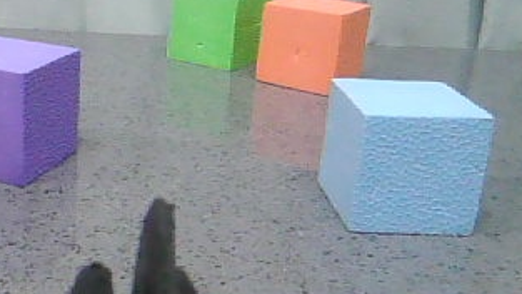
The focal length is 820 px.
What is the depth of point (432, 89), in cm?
41.1
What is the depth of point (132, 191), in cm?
42.0
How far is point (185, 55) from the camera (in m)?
0.672
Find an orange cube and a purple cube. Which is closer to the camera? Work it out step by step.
Orange cube: at (312, 45), depth ≈ 59.4 cm
Purple cube: at (9, 92), depth ≈ 40.2 cm
Comparison: 40.2 < 59.4
Closer: purple cube
